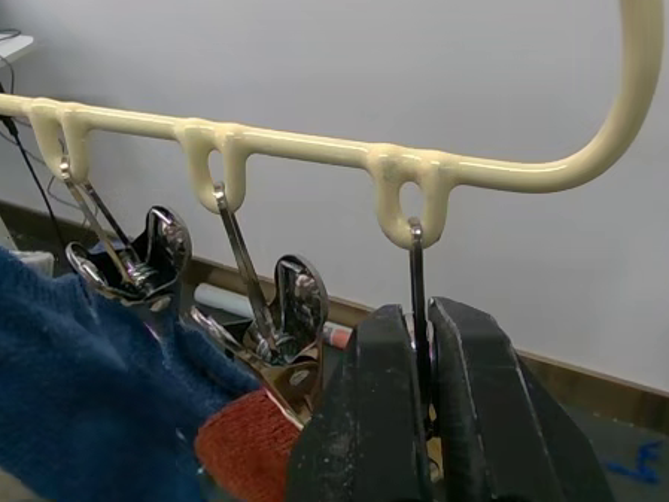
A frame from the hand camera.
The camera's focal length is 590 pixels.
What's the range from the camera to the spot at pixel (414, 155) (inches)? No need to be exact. 4 in
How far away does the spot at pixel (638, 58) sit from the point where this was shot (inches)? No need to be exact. 3 in
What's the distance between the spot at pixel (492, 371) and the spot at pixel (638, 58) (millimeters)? 54 mm
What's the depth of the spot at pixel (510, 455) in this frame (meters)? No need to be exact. 0.06 m
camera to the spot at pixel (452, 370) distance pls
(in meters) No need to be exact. 0.08 m
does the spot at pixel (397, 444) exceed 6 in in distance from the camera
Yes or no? no
